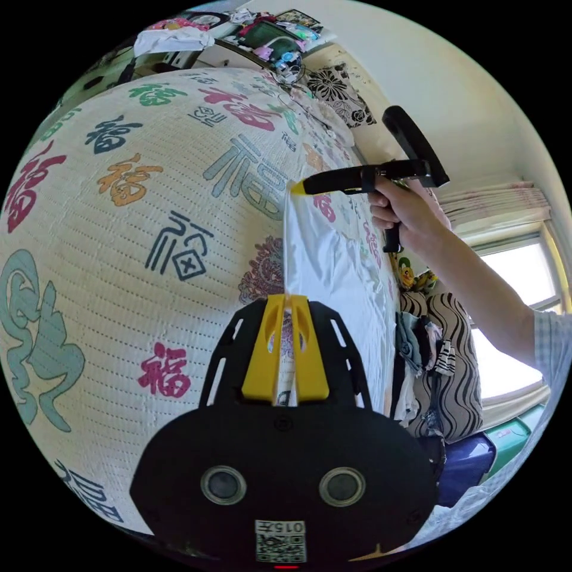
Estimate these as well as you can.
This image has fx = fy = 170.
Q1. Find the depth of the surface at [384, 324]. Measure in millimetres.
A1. approximately 625 mm

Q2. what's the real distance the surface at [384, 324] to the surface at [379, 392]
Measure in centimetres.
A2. approximately 27.7 cm

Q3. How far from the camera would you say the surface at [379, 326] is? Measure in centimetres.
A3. approximately 56.0 cm

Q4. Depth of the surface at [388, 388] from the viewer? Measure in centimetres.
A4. approximately 60.6 cm

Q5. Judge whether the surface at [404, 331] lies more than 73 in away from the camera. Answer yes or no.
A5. no

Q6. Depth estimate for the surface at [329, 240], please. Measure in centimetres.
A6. approximately 36.8 cm

